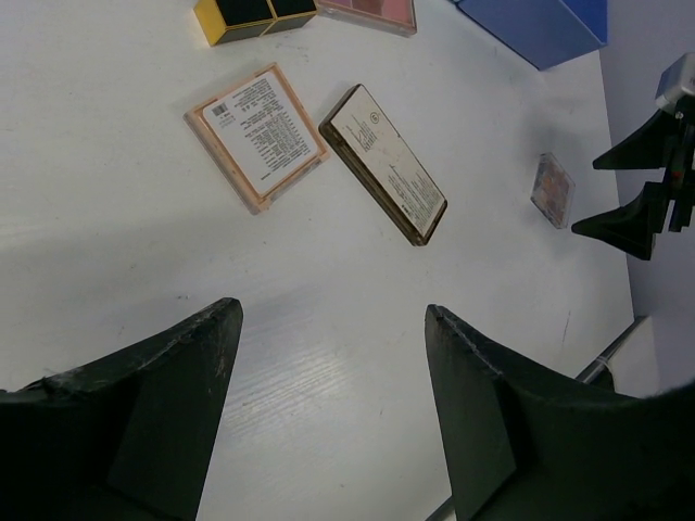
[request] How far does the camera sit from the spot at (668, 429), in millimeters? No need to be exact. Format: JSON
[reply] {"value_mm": 41}
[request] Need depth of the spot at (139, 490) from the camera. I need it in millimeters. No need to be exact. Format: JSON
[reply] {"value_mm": 81}
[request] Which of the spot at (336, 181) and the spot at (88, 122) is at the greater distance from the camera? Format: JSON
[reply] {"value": "spot at (336, 181)"}
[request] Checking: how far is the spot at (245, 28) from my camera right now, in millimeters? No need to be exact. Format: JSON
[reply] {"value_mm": 250}
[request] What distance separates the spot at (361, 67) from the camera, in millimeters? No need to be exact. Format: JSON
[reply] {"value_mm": 328}
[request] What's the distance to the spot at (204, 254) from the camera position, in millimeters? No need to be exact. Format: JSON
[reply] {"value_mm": 247}
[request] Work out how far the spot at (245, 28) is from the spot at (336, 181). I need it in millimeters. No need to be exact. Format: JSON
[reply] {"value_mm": 112}
